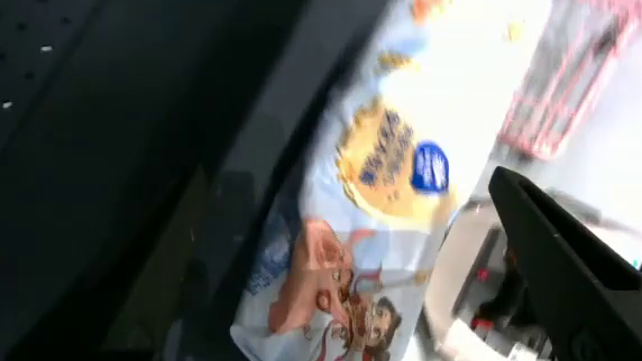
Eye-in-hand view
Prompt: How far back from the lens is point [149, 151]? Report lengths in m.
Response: 0.280

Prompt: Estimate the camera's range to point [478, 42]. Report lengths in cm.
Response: 15.9

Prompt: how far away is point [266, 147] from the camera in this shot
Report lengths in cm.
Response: 28.2

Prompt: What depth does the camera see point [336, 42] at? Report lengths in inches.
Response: 11.6

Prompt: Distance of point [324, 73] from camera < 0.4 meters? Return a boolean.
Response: true

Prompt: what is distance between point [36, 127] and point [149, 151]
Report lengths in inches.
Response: 3.4

